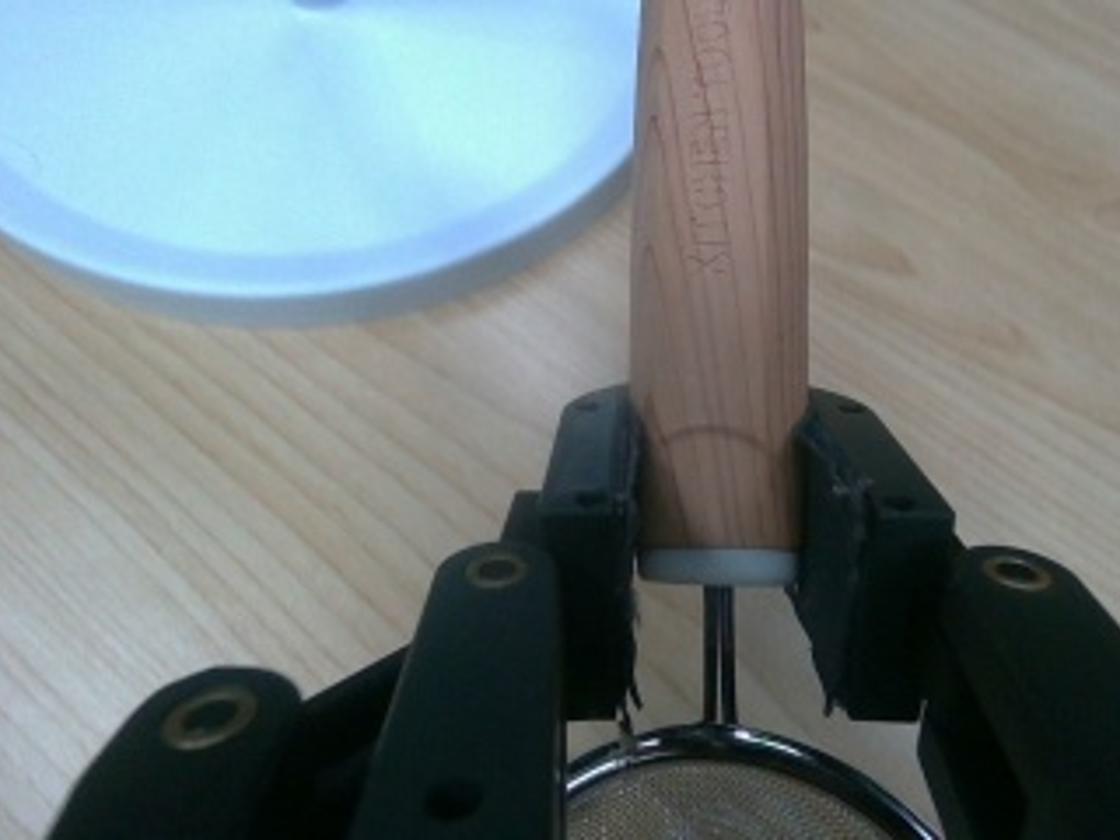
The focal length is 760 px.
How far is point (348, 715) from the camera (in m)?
0.065
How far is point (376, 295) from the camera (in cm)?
17.6
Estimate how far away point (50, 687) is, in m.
0.143
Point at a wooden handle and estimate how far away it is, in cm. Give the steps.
Position in the image: (722, 110)
Edge pixels: (635, 274), (803, 274)
Size in pixels = 803 - 635 = 168 px
True size ≈ 2.2 cm
Distance = focal length · true size / size in pixels = 760 · 2.2 / 168 = 10.0 cm
